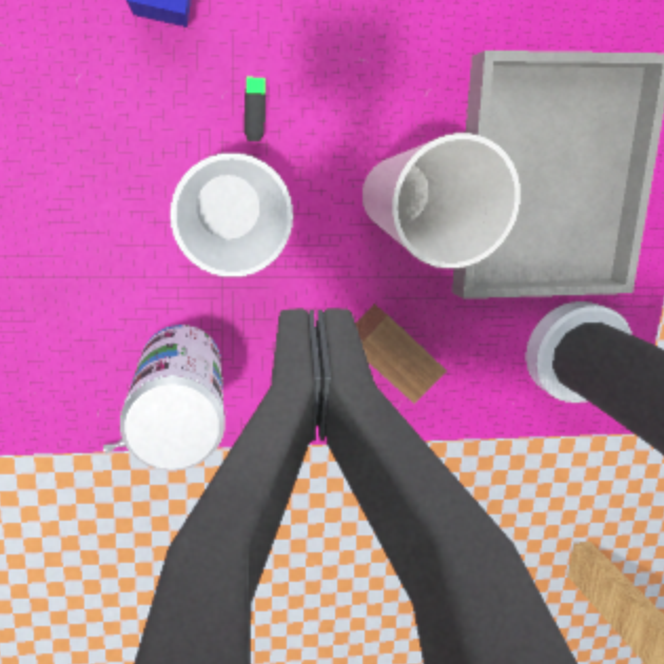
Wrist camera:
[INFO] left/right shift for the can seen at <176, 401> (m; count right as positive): -0.067
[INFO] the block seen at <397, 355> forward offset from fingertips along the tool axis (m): 0.228
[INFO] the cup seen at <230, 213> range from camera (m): 0.431
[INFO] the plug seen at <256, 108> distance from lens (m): 0.399
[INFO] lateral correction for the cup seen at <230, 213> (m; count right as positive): -0.039
